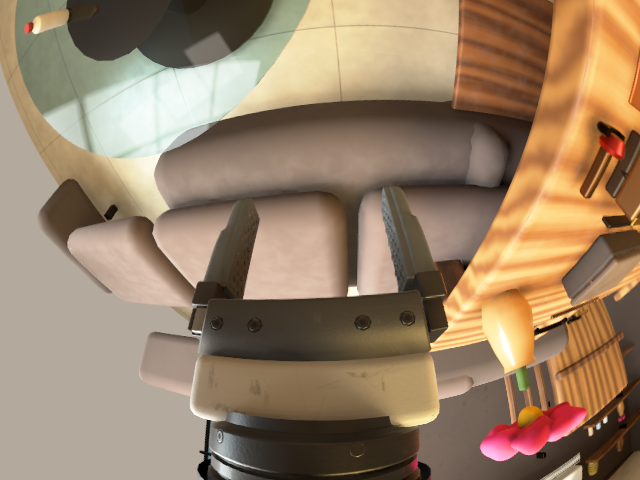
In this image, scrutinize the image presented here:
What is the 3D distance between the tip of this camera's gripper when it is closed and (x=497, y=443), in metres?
0.385

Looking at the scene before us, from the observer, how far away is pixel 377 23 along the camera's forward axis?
1.867ft

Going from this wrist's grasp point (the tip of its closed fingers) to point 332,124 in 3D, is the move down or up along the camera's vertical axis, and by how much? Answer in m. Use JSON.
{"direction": "up", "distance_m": 0.252}

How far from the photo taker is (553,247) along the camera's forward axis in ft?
0.753

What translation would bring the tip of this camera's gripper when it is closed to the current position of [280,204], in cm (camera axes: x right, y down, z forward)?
(-8.9, -6.1, 41.4)

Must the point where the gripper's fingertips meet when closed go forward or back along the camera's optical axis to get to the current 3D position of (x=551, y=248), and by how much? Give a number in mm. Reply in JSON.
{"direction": "forward", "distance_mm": 102}

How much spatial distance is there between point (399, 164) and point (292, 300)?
0.540 m

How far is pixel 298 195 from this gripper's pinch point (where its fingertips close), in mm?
440

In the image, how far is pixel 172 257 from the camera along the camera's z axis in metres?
0.618

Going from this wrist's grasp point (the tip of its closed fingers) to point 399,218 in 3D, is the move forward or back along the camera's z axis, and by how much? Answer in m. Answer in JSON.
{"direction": "back", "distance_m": 0.025}

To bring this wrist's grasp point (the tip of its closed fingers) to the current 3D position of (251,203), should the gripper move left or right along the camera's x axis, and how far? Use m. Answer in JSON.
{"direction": "left", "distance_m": 0.035}

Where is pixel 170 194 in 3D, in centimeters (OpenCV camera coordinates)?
(-42.6, -13.0, 59.3)

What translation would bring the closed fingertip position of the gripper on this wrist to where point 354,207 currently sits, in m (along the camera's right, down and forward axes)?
(0.093, -0.067, 0.510)

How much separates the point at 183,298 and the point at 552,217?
1067 mm

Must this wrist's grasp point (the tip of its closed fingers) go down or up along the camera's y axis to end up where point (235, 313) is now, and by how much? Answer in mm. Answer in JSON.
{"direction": "down", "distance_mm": 43}

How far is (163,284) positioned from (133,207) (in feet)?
2.684

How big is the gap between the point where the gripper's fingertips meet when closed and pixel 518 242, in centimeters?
25.9

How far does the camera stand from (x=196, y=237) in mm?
560

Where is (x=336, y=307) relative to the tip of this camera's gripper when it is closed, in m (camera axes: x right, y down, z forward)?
(0.006, 0.039, -0.060)

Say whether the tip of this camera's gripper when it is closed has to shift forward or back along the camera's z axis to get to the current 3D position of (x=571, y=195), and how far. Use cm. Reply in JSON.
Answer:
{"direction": "forward", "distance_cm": 3.2}
